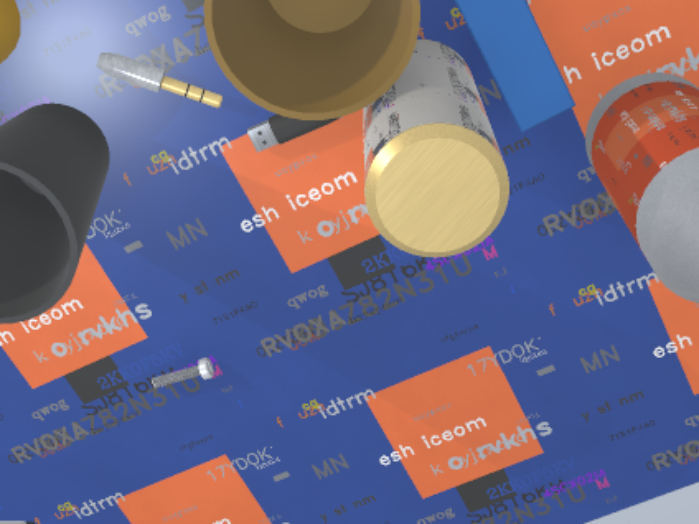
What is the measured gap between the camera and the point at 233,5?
0.417 meters

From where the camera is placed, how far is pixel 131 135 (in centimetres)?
50.2

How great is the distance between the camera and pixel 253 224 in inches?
20.58

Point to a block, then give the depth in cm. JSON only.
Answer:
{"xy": [513, 46], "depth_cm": 46.2}

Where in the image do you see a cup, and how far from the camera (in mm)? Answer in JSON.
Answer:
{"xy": [312, 12], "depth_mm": 471}

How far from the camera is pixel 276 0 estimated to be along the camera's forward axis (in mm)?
469

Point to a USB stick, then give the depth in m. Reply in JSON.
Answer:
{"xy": [282, 131], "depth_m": 0.490}

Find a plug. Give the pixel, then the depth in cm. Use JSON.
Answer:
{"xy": [152, 78], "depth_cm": 47.8}

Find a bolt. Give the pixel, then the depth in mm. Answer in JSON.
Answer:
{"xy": [187, 373], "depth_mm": 553}

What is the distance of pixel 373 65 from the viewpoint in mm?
420

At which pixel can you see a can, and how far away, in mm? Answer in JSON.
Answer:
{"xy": [432, 159], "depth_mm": 364}

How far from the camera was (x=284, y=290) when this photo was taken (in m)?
0.539
